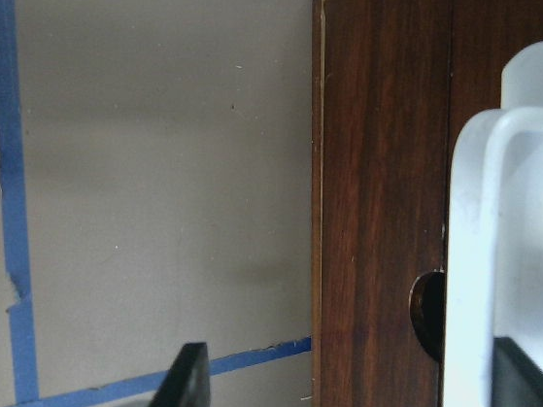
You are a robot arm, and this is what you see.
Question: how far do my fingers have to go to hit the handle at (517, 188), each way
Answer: Relative to the gripper's fingertips, the handle is positioned 54 millimeters right, 59 millimeters up and 12 millimeters back.

